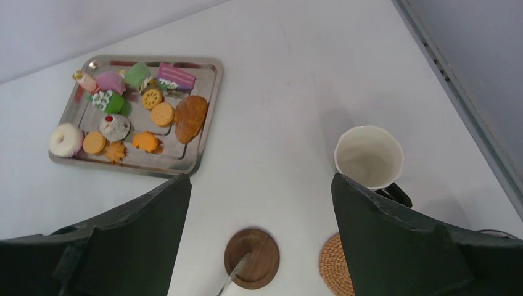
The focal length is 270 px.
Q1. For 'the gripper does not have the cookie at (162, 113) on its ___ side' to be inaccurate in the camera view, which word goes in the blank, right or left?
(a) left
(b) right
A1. (a)

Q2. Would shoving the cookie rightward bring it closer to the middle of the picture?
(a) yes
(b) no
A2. (a)

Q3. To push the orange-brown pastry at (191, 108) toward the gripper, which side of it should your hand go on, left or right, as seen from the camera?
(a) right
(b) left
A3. (b)

